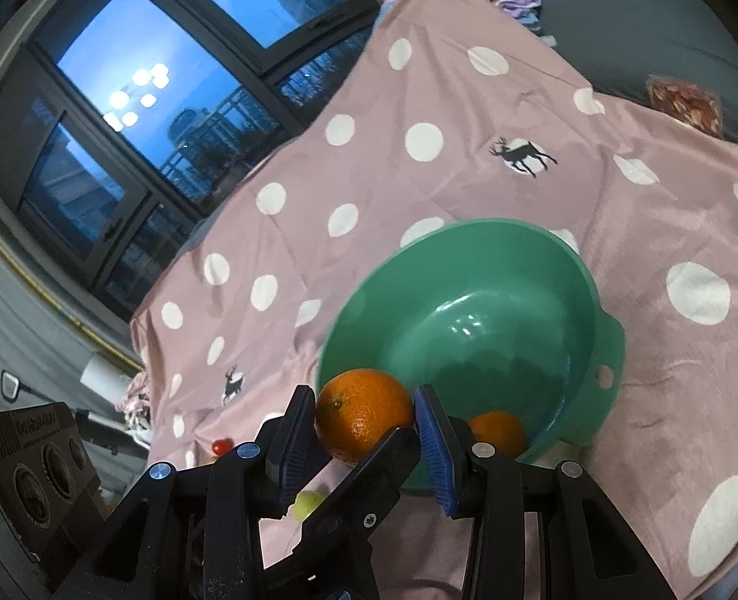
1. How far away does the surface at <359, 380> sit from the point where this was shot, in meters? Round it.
0.12 m.
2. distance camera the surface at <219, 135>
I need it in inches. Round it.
42 in.
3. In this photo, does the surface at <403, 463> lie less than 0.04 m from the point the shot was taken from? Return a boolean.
False
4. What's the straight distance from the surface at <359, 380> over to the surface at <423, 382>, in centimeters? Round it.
16 cm.
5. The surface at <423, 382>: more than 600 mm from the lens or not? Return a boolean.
False
